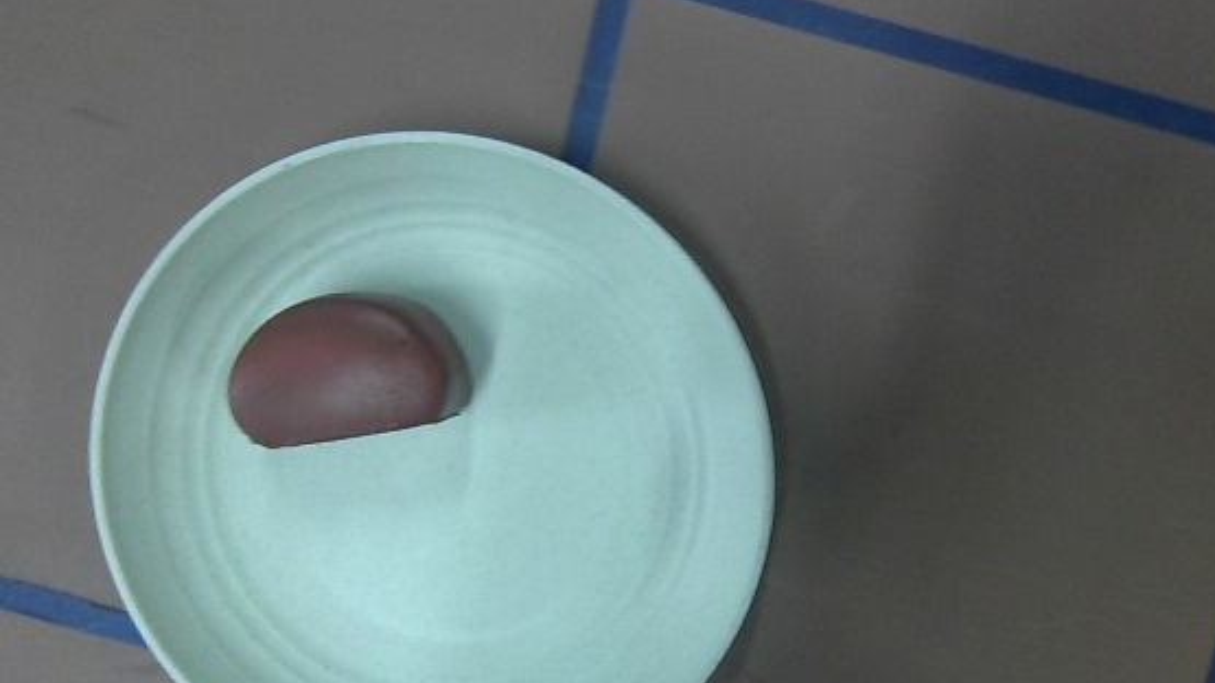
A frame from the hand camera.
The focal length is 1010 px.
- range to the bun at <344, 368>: 27.8 cm
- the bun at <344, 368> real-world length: 6.3 cm
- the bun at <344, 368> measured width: 4.0 cm
